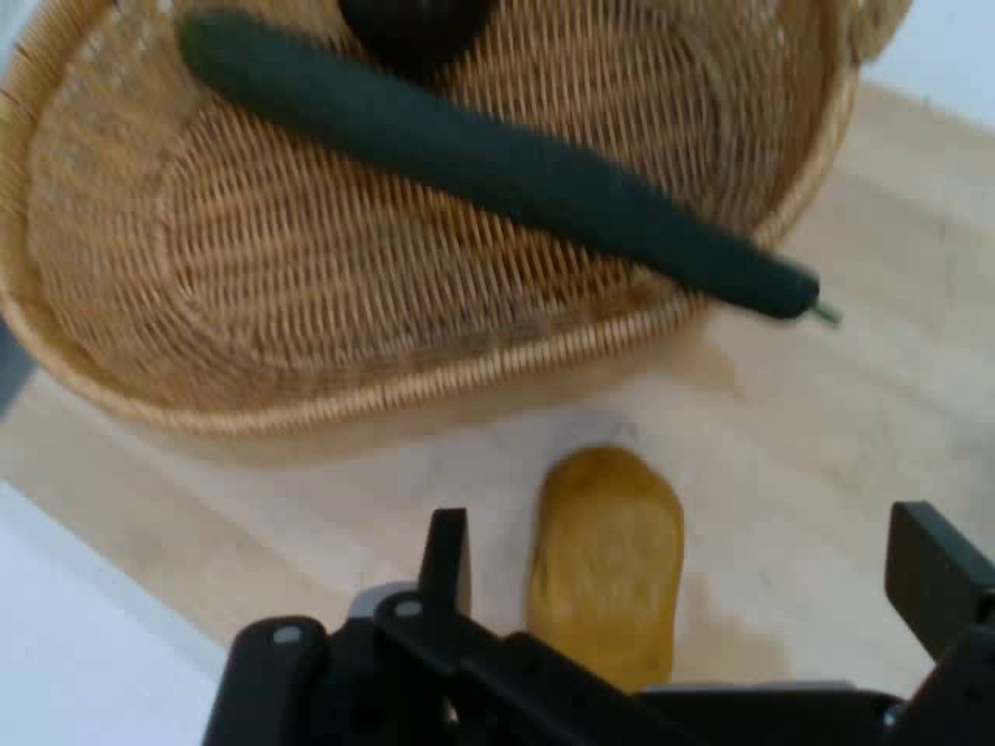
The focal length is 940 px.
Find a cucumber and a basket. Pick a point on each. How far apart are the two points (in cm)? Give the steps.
Cucumber: at (499, 162), depth ~ 35.3 cm
Basket: at (232, 310), depth ~ 43.6 cm
Offset in the image plane ~ 13.3 cm
Depth offset = 43.6 - 35.3 = 8.3 cm
Straight-line distance = sqrt(offset in the image plane**2 + depth offset**2) = sqrt(13.3**2 + 8.3**2) = 15.7 cm
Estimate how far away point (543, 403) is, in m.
0.401
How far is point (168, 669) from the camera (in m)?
0.398
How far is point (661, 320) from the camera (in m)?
0.322
